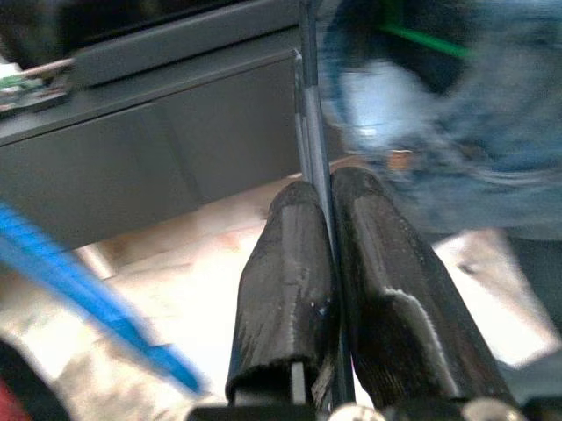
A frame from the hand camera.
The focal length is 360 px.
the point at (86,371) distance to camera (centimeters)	94.3
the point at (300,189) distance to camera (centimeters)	8.3
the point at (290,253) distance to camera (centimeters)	6.1
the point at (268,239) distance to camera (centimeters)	6.7
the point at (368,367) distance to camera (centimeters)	6.2
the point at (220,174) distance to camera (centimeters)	89.2
